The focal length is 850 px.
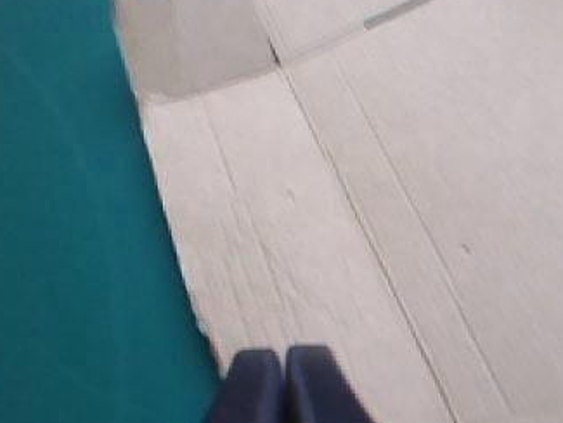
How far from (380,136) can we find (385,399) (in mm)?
160

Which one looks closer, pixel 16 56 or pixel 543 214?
pixel 543 214

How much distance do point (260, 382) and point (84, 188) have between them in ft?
1.491

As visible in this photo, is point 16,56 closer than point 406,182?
No

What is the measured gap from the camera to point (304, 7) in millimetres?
576

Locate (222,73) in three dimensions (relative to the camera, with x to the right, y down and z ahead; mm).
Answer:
(-39, -91, 560)

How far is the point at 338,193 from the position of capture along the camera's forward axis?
478 millimetres

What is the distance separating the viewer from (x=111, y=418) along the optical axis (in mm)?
439

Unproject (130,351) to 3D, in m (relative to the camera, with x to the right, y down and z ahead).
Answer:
(-0.080, 0.074, 0.458)

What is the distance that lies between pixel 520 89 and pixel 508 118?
0.022 m

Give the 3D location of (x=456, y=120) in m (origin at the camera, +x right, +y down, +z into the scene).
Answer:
(0.099, -0.051, 0.483)

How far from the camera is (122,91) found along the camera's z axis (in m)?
0.584

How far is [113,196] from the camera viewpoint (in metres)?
0.527

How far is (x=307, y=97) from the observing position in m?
0.526

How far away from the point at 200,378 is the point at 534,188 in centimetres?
19.7

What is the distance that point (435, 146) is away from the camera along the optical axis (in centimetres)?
47.7

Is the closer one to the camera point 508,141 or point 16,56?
point 508,141

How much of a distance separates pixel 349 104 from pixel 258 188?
2.98 inches

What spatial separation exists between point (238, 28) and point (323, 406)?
1.662 feet

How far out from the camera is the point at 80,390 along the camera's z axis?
0.454 meters

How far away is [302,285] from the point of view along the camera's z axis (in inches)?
17.72
